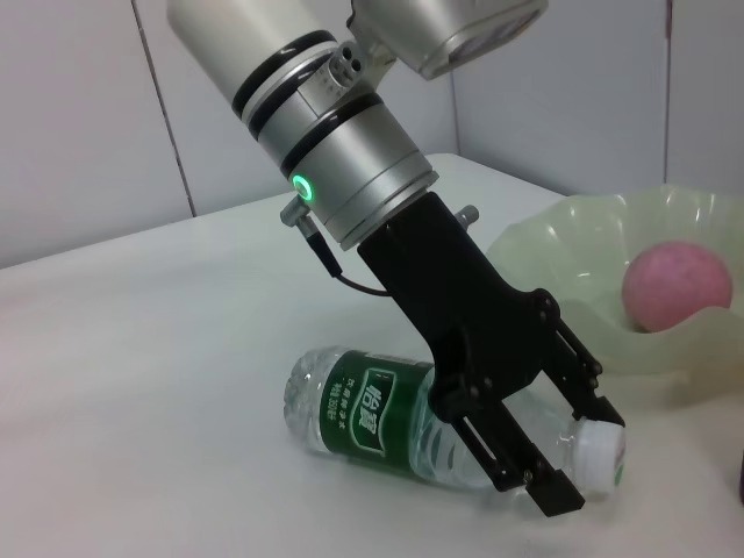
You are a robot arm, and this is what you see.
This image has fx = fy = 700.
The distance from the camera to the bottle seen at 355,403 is 0.38 m.
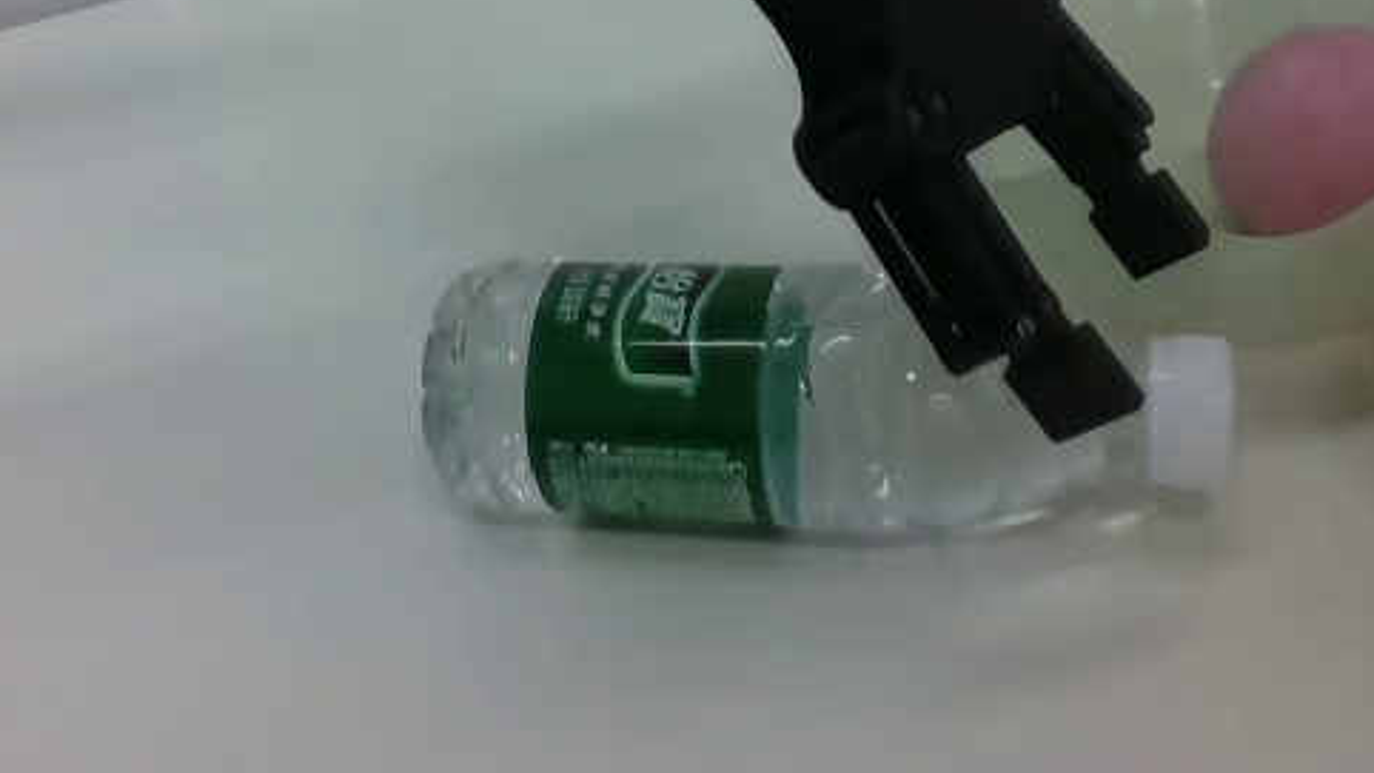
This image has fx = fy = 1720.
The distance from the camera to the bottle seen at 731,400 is 0.37 m.
